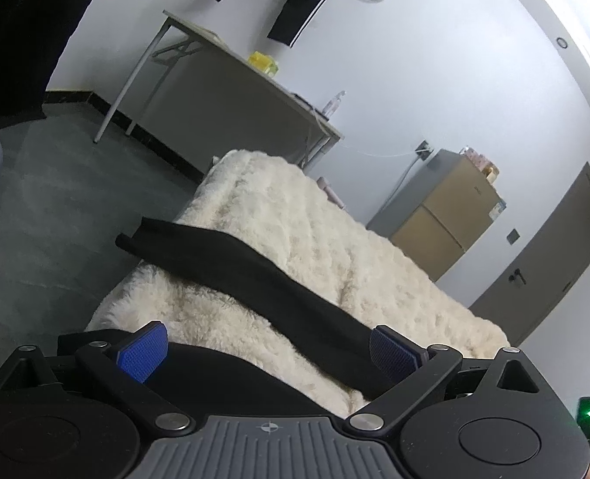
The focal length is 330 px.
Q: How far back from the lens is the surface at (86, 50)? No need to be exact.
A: 125cm
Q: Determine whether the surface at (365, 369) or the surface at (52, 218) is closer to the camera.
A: the surface at (365, 369)
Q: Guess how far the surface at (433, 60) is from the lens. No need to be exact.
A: 152cm
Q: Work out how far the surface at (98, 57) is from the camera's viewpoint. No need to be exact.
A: 138cm
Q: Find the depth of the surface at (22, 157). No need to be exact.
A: 87cm
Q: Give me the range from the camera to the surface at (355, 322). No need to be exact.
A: 41cm
